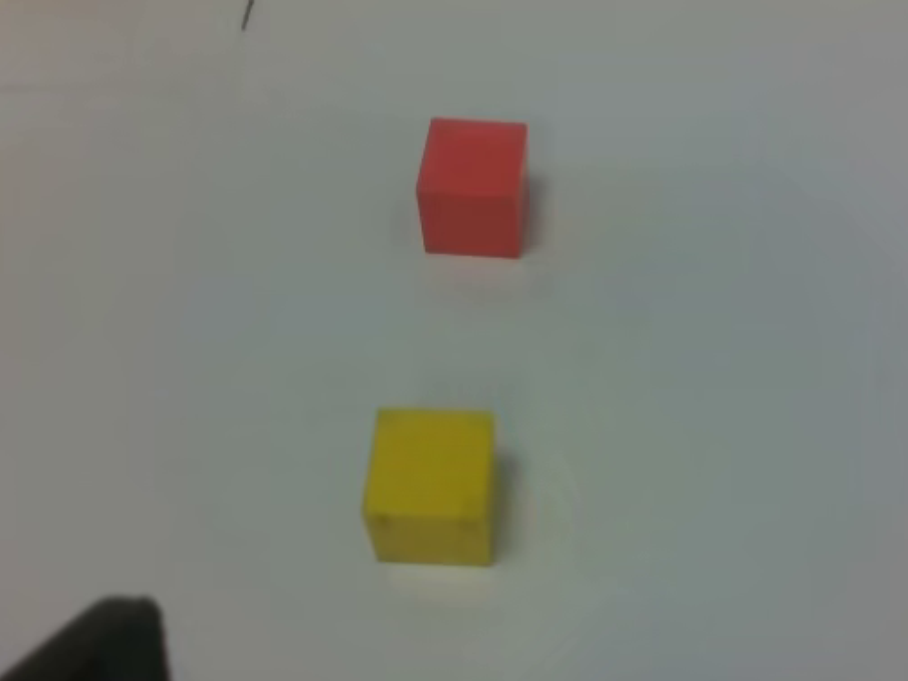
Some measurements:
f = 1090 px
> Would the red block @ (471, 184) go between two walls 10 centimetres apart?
Yes.
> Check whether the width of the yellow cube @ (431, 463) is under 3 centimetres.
No.
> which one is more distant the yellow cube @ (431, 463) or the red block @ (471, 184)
The red block.
